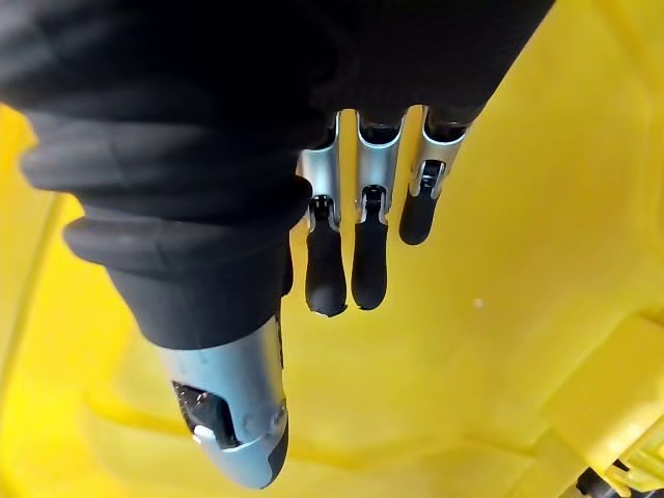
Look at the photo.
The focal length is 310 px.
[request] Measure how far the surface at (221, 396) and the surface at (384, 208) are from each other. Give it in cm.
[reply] I'd say 9.1cm.
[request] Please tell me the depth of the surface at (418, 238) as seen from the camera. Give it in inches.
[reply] 5.7in or so.
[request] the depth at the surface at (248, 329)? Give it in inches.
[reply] 2.4in, roughly.
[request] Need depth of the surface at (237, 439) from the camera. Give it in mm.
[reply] 69mm, roughly.
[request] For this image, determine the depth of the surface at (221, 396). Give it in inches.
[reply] Somewhere near 2.5in.
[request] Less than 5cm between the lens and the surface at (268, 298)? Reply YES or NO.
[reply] NO
